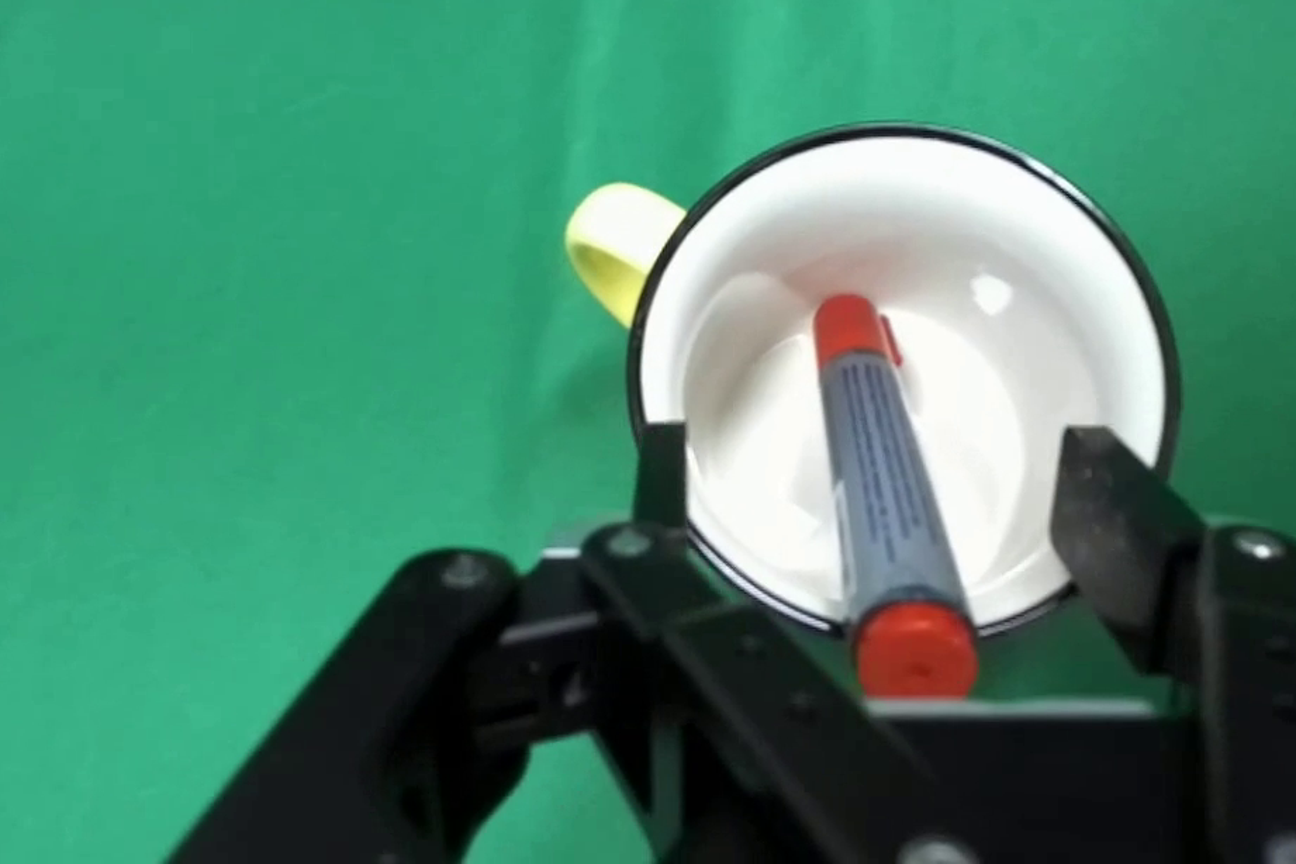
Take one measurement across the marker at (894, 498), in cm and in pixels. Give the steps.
Actual span ≈ 1.6 cm
Edge pixels: (836, 509), (932, 491)
Apparent span = √((932 - 836)² + (509 - 491)²) = 98 px
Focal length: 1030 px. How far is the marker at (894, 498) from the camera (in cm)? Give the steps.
Depth = focal length × actual span / apparent span = 1030 × 1.6 / 98 = 16.8 cm
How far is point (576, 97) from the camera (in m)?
0.30
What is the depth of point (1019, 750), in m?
0.09
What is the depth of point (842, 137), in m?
0.19
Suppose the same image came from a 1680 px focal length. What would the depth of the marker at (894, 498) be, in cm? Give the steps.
Depth = focal length × actual span / apparent span = 1680 × 1.6 / 98 = 27.4 cm
